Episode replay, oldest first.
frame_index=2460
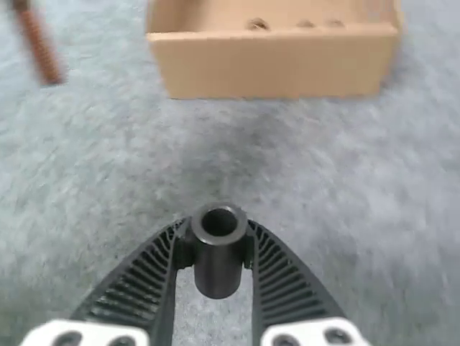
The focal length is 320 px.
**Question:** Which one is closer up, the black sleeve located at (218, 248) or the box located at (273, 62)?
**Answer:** the black sleeve

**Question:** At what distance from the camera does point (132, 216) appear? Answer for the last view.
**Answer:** 25.0 centimeters

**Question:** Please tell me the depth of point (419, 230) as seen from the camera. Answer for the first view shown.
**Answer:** 22.9 centimeters

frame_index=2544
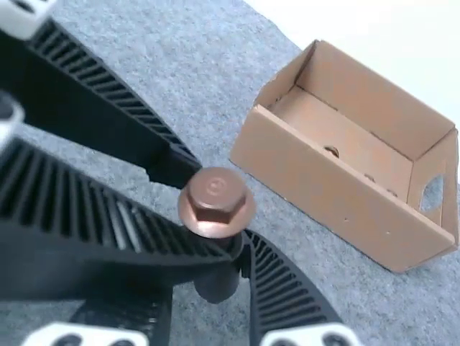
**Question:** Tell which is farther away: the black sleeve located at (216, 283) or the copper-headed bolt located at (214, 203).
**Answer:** the black sleeve

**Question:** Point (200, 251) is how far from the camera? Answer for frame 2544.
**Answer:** 8.9 centimeters

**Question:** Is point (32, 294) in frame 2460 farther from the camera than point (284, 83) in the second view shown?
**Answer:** no

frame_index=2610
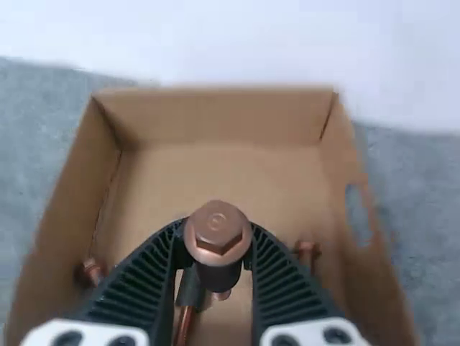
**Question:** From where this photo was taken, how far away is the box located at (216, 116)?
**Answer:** 27.5 centimeters

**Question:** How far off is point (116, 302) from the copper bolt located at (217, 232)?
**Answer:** 3.7 centimeters

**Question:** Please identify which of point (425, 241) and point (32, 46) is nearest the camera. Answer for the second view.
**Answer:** point (32, 46)

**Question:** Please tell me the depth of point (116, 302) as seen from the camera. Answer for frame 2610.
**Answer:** 8.4 centimeters

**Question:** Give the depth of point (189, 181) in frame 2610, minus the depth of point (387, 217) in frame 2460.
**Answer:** 5.4 centimeters

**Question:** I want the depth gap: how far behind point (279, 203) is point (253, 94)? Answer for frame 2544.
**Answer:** 8.5 centimeters

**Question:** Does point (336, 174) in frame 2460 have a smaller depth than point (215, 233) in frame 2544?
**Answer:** no

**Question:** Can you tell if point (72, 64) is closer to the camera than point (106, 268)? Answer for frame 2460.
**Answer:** no

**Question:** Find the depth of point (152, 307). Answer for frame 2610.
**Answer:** 8.4 centimeters

